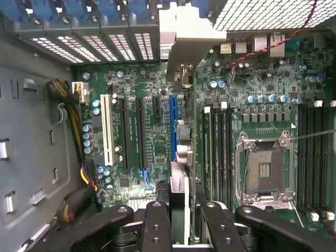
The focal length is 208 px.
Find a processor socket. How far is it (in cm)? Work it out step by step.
Position in the image: (263, 168)
Endpoints: (235, 170), (293, 169)
Span in pixels = sqrt((293 - 235)**2 + (170 - 169)**2) = 58 px
Actual span ~ 7.7 cm
Distance = focal length * actual span / span in pixels = 208 * 7.7 / 58 = 27.6 cm
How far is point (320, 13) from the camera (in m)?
0.184
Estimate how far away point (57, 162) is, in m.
0.211
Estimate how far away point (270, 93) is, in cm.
26.1
